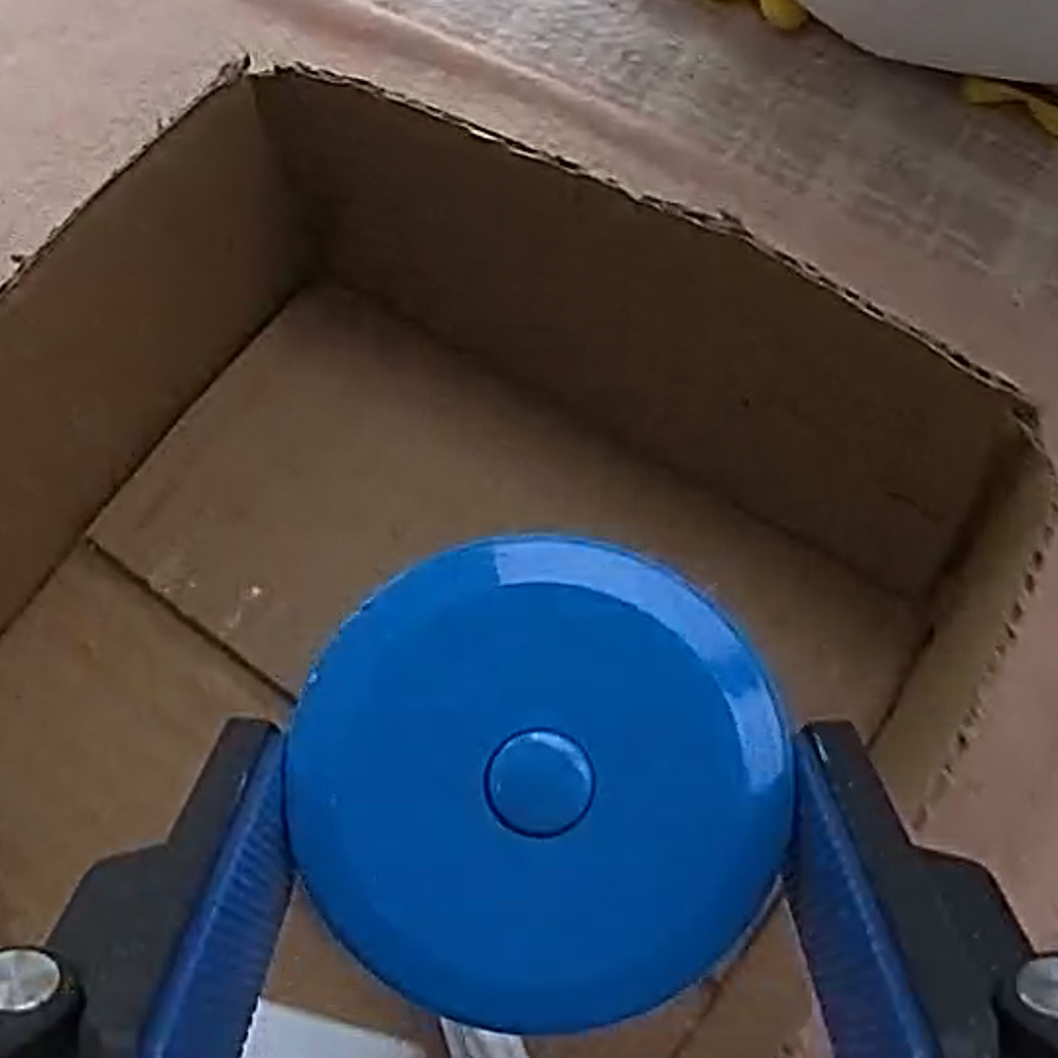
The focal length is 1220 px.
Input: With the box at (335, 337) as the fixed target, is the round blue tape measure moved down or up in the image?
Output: up
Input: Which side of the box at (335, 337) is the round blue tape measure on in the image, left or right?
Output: right
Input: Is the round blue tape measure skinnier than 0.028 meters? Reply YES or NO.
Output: NO
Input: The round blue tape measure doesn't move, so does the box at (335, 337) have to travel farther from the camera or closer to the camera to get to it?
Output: closer
